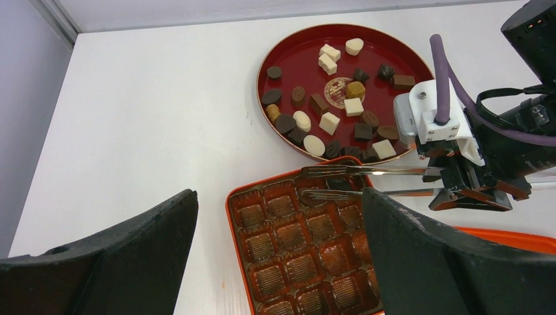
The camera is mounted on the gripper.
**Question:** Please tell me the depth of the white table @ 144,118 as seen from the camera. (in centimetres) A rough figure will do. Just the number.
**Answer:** 47

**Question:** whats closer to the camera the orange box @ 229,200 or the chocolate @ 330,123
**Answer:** orange box

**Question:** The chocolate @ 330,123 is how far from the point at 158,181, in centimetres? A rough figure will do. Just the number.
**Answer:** 27

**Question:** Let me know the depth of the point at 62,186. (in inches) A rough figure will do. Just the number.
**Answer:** 16

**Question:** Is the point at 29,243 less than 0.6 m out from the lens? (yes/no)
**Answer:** yes

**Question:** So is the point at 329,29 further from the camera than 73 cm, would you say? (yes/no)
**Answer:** no

